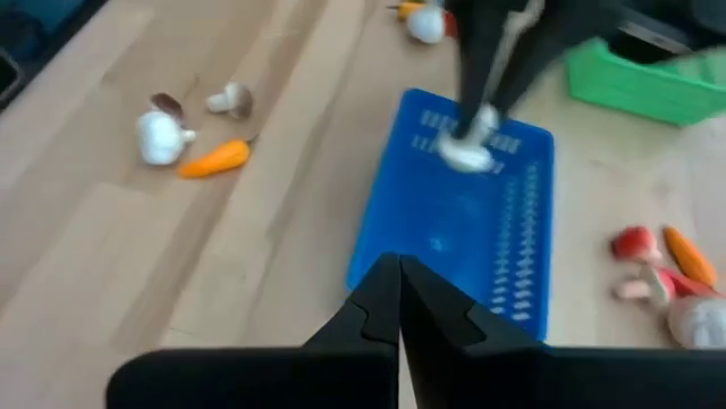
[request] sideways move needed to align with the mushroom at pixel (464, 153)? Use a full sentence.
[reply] Lining my fingers up with the mushroom at pixel (464, 153) takes a sideways move of 4.0 cm right.
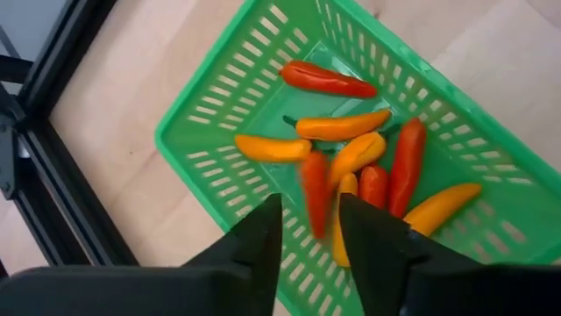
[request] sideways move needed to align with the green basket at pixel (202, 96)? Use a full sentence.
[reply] Lining my fingers up with the green basket at pixel (202, 96) takes a sideways move of 5.2 cm left.
